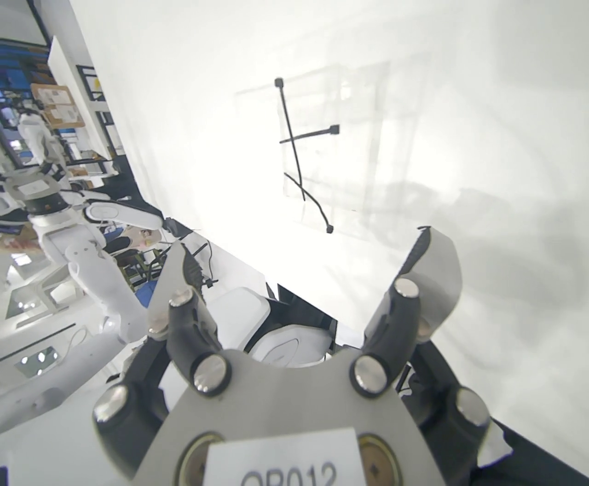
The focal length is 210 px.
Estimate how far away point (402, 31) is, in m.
0.113
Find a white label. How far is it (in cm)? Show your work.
Pixel: (326, 458)
Endpoints: (207, 457), (360, 457)
Size in pixels = 360 - 207 = 153 px
Physical size ≈ 3.2 cm
Distance = focal length * physical size / size in pixels = 210 * 3.2 / 153 = 4.4 cm
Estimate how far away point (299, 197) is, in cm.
20.8
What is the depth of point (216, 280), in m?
2.630
